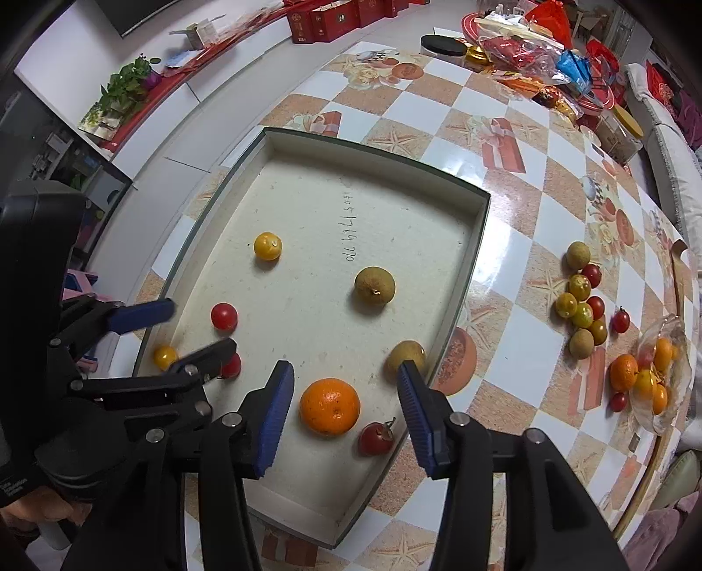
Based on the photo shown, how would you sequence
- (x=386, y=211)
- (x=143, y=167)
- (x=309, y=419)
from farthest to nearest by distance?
(x=143, y=167), (x=386, y=211), (x=309, y=419)

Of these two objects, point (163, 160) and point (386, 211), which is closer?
point (386, 211)

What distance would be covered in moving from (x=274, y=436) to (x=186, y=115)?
1657mm

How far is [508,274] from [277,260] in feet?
0.64

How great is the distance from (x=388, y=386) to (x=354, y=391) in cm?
3.1

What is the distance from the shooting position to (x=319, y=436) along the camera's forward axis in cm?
18.4

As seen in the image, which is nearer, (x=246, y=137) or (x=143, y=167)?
(x=246, y=137)

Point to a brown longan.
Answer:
[405, 358]

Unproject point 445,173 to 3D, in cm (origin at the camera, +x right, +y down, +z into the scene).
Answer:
(7.9, -9.9, 18.5)

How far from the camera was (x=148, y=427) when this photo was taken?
78mm

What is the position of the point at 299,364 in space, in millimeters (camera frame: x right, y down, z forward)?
(-33, 48, 196)

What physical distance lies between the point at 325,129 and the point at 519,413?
330mm

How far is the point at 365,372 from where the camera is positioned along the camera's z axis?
0.19 m

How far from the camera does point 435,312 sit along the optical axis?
0.642 ft

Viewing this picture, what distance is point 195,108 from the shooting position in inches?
41.57

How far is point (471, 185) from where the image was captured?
180mm

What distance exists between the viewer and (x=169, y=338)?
209 mm

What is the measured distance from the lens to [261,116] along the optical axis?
1025 mm
